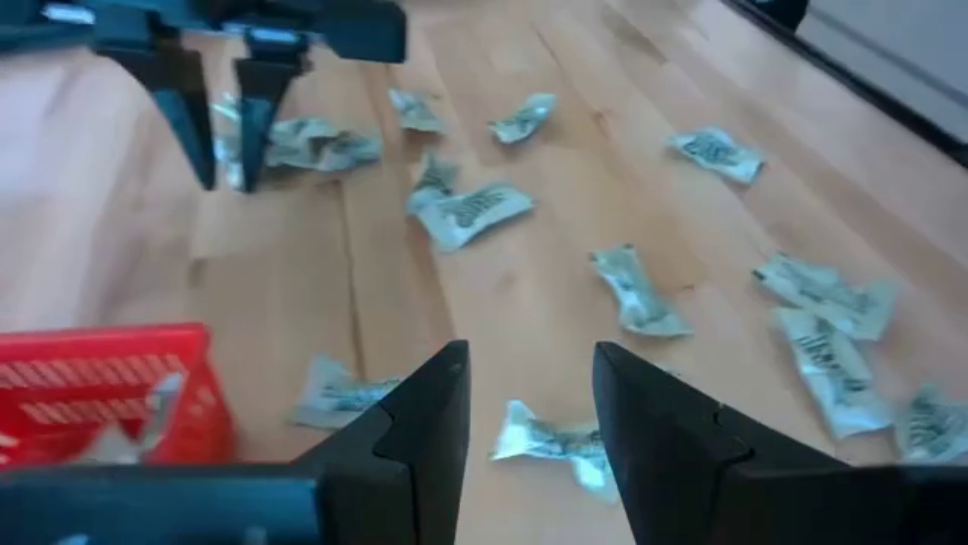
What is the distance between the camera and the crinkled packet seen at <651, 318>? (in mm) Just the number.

225

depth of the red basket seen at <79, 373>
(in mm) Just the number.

182

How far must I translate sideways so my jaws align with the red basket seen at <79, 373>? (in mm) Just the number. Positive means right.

-164

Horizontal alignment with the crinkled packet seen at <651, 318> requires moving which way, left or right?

right

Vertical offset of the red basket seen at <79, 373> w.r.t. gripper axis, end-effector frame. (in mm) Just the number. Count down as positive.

+41

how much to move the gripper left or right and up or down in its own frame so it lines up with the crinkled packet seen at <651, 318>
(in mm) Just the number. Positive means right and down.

(+64, +39)

